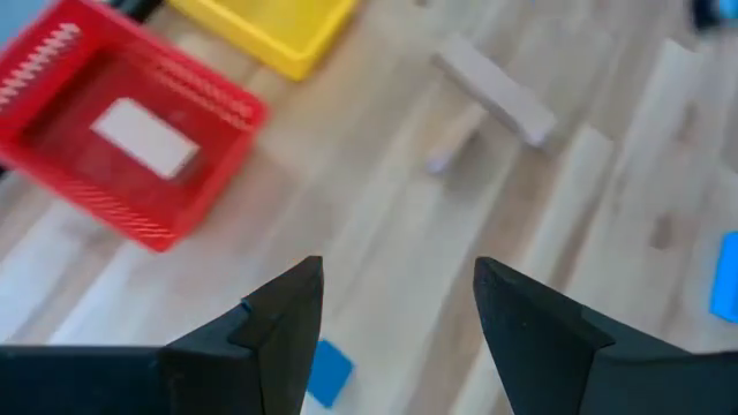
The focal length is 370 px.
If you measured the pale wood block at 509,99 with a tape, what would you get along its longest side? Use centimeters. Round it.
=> 12 cm
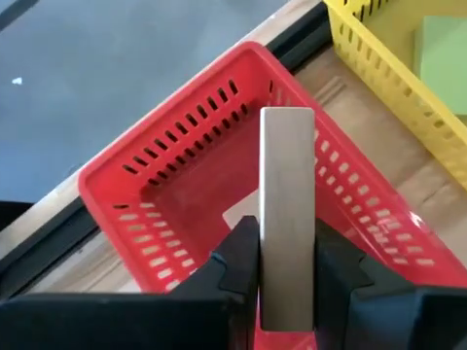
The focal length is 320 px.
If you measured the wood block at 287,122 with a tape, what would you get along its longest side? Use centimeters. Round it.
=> 6 cm
